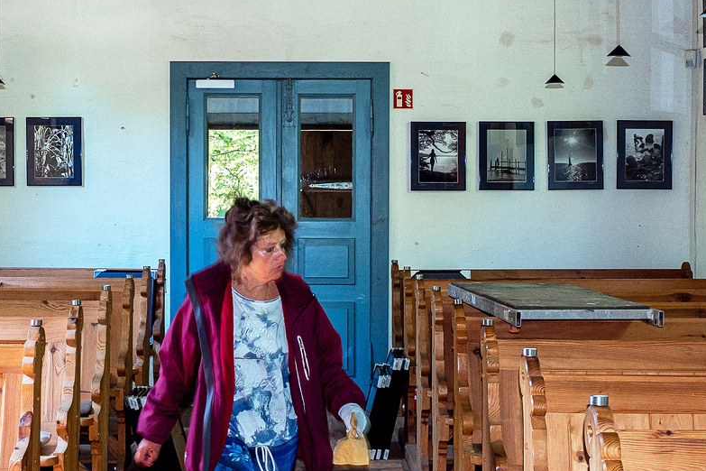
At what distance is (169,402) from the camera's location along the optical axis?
3.62 m

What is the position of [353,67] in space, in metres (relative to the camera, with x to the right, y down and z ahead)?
(0.00, -1.35, 8.93)

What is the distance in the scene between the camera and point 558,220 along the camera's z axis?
9082 mm

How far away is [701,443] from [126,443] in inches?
168

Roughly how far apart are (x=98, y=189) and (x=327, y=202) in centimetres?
187

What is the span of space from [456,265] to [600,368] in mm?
5037

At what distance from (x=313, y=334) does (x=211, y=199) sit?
527 centimetres

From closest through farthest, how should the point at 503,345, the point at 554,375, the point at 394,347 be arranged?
the point at 554,375 → the point at 503,345 → the point at 394,347

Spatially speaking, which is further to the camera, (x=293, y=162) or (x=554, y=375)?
(x=293, y=162)

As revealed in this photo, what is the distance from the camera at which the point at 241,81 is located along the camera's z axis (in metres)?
8.88

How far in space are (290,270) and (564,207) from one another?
2.30 m

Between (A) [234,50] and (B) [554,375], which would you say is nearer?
(B) [554,375]

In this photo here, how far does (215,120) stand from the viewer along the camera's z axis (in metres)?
8.90

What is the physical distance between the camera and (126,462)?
6.28 meters

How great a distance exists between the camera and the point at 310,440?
3.68 meters

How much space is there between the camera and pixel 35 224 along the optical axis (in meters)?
8.80

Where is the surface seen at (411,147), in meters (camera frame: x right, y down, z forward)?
(0.47, -0.71, 8.98)

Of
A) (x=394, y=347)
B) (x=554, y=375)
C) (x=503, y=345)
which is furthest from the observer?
(x=394, y=347)

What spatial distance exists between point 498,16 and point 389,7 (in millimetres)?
872

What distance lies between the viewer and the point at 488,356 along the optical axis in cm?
389

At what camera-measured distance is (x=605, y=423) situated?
2.51 m

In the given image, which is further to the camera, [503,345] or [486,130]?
[486,130]

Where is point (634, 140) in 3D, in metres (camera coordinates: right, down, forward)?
(2.26, -0.76, 9.08)
